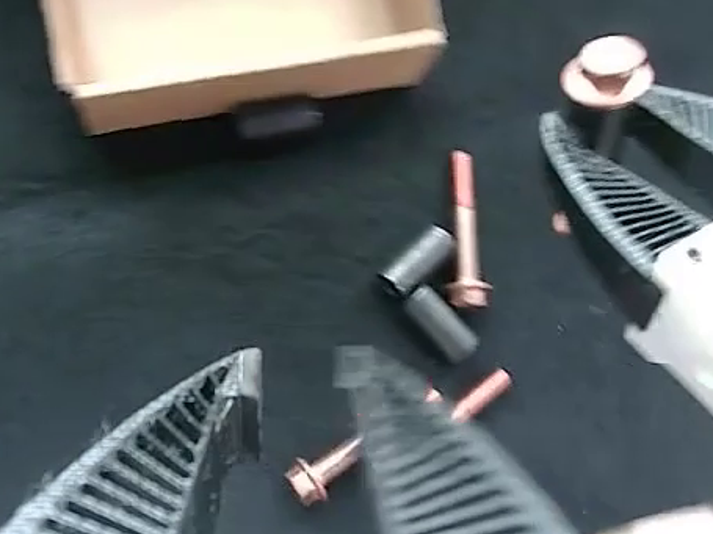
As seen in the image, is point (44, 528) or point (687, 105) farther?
point (687, 105)

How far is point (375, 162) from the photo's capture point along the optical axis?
333mm

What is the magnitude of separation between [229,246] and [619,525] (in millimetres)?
212

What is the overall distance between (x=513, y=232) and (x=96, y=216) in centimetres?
19.0

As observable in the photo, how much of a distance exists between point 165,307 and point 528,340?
16.5 centimetres

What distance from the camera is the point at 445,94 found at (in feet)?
1.15

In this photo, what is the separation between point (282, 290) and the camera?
308mm

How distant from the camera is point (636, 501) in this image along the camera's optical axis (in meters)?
0.33

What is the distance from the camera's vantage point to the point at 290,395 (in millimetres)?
298

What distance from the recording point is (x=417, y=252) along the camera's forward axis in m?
0.32

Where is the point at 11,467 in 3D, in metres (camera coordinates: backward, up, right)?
(-0.264, -0.076, -0.131)

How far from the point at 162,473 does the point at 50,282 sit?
0.21 meters

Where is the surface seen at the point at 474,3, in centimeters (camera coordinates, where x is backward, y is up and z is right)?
(-36.7, 13.3, 5.9)

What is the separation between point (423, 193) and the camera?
0.34 metres

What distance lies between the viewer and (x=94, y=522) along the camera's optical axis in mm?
84

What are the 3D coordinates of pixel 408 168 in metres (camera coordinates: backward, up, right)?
(-0.336, 0.046, 0.024)

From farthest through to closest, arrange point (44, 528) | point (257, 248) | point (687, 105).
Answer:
point (257, 248), point (687, 105), point (44, 528)

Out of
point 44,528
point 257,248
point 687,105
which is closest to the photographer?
point 44,528

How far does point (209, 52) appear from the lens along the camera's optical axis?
31.9 centimetres

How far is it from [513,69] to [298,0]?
4.42 inches

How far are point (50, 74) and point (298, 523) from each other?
0.22 metres

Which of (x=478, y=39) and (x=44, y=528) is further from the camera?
(x=478, y=39)

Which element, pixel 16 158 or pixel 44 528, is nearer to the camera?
pixel 44 528
